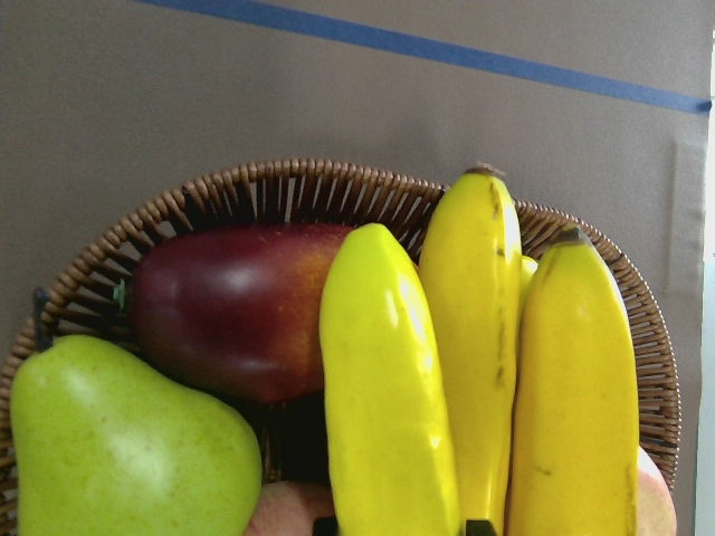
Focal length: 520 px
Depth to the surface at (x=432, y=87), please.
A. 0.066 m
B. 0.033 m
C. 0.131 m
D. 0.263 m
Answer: D
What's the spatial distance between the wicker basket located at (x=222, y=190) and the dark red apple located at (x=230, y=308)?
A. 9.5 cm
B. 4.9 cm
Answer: B
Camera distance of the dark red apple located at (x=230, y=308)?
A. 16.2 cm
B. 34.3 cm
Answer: A
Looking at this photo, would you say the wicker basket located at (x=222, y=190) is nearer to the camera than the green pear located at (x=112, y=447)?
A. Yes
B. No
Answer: B
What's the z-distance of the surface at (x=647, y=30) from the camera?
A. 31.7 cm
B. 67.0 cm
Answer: A
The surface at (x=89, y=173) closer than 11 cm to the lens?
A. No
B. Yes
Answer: A
